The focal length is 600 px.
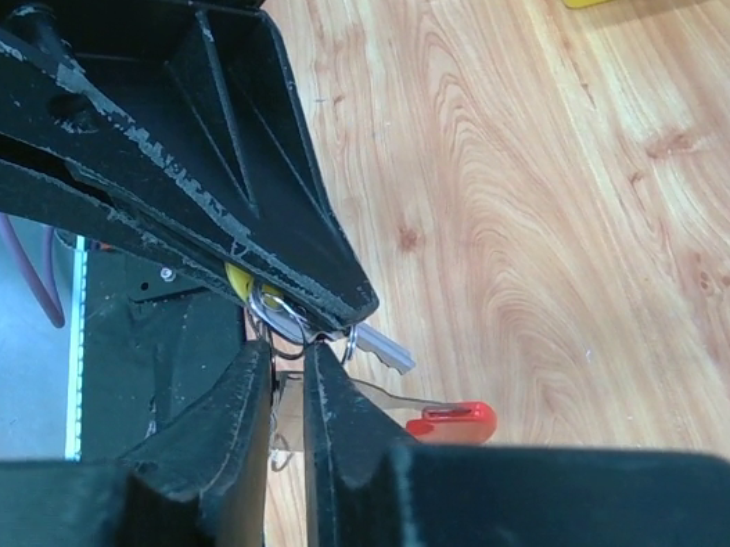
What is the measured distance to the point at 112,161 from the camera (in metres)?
0.111

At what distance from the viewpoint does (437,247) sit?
1.282 ft

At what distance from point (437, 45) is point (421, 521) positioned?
464 mm

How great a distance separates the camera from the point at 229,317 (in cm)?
39.2

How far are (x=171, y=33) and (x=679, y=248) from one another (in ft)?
1.075

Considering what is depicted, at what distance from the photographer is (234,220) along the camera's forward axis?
0.409ft

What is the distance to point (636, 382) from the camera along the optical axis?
34.0 centimetres

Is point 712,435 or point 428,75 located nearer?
point 712,435

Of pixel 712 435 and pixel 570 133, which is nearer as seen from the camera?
pixel 712 435

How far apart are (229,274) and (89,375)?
12.15 inches

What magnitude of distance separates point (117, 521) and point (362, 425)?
57mm

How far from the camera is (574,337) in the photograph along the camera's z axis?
1.166 feet

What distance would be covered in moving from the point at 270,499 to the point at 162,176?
27.5cm

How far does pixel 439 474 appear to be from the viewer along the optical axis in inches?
1.35

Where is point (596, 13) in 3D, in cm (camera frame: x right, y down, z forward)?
(16.0, -18.2, 44.2)

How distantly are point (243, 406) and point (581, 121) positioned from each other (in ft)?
1.218

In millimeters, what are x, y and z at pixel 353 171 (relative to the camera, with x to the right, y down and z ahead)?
(-9, -72, 425)

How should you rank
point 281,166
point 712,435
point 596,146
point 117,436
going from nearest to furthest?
point 281,166 → point 712,435 → point 117,436 → point 596,146

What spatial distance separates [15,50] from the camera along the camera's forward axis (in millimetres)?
89

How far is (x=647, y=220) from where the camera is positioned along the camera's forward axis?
1.234 ft

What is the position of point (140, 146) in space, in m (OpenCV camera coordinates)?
(-0.043, -0.025, 0.110)

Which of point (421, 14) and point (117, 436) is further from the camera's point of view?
point (421, 14)

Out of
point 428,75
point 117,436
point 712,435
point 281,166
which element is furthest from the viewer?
point 428,75
